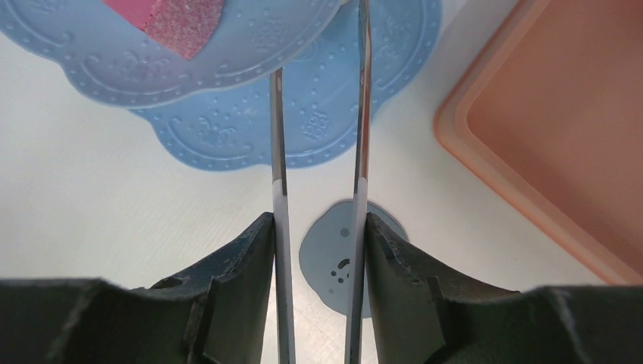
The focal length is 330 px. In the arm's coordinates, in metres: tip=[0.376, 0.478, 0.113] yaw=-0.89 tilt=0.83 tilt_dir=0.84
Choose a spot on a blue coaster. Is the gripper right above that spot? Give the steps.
Blue coaster: pixel (211, 127)
Going straight down, the gripper lands at: (344, 194)
Gap right in the image: about -0.102 m
Gap up in the image: about 0.052 m
Image right, in the arm's axes = (cos(yaw), sin(yaw)) = (cos(-0.89), sin(-0.89)) = (0.629, -0.777)
Image up, in the arm's axes = (-sin(yaw), cos(yaw)) = (0.777, 0.629)
Move = gap right * image right + gap up * image up = -0.102 * (0.629, -0.777) + 0.052 * (0.777, 0.629) = (-0.024, 0.112) m
Target = tip + move = (0.376, 0.478) + (-0.024, 0.112) = (0.352, 0.590) m
Length of the move = sqrt((-0.024)^2 + 0.112^2) = 0.115 m
Lined up (within 0.02 m)? 0.115 >= 0.02, so no
